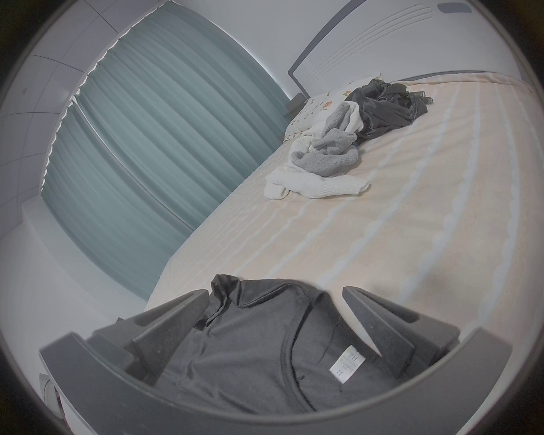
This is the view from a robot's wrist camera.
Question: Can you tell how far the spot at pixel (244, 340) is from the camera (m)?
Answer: Roughly 0.170 meters from the viewpoint.

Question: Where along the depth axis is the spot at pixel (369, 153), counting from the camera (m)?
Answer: Around 0.274 meters.

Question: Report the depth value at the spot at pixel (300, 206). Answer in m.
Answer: About 0.322 meters from the camera.

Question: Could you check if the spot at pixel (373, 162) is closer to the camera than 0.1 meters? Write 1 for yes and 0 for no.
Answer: 0

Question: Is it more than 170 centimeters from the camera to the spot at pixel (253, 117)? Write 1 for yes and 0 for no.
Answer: 0

